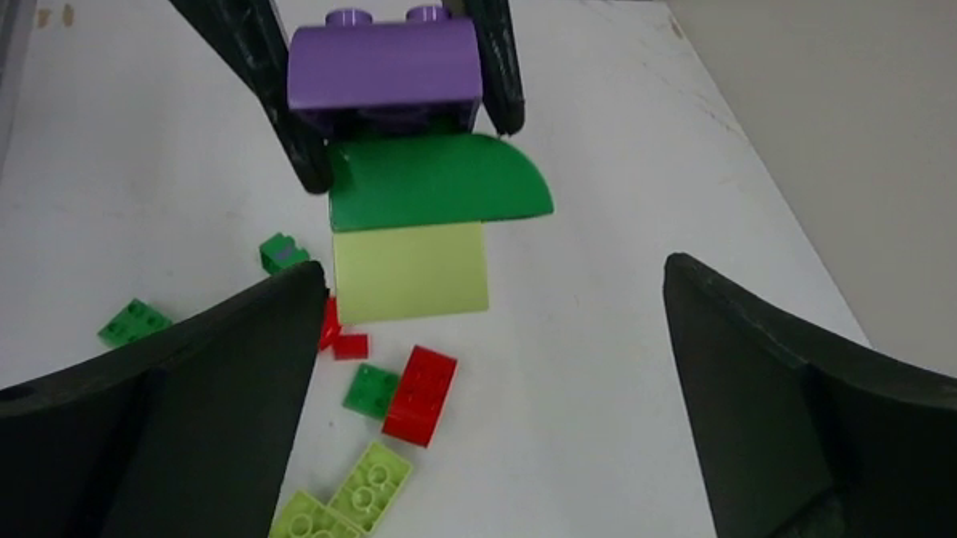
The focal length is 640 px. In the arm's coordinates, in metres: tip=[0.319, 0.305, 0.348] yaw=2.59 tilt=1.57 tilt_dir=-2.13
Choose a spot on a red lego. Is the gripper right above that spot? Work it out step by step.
Red lego: at (414, 410)
Spot straight below the gripper: (493, 272)
Error right in the image ~ 0.018 m (measured in the arm's xy plane; from this camera angle, the point appears left of the landing spot)
Error up in the image ~ 0.068 m (measured in the arm's xy plane; from this camera angle, the point appears below the landing spot)
Image right, in the arm's axes = (cos(yaw), sin(yaw)) = (cos(2.59), sin(2.59)) = (-0.852, 0.524)
Image up, in the arm's axes = (-sin(yaw), cos(yaw)) = (-0.524, -0.852)
Move = error right * image right + error up * image up = 0.018 * (-0.852, 0.524) + 0.068 * (-0.524, -0.852) = (-0.051, -0.049) m
Target = tip + move = (0.319, 0.305) + (-0.051, -0.049) = (0.268, 0.256) m
Length of the move = sqrt((-0.051)**2 + (-0.049)**2) = 0.071 m
Lined up (within 0.02 m)? 0.071 >= 0.02, so no
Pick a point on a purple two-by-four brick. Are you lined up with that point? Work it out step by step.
Purple two-by-four brick: at (396, 74)
Spot straight below the gripper: (493, 272)
Error right in the image ~ -0.030 m
Error up in the image ~ 0.003 m
Image right, in the arm's axes = (cos(yaw), sin(yaw)) = (cos(2.59), sin(2.59)) = (-0.852, 0.524)
Image up, in the arm's axes = (-sin(yaw), cos(yaw)) = (-0.524, -0.852)
Move = error right * image right + error up * image up = -0.030 * (-0.852, 0.524) + 0.003 * (-0.524, -0.852) = (0.024, -0.018) m
Target = tip + move = (0.319, 0.305) + (0.024, -0.018) = (0.343, 0.287) m
Length of the move = sqrt(0.024**2 + (-0.018)**2) = 0.030 m
Lined up (within 0.02 m)? 0.030 >= 0.02, so no
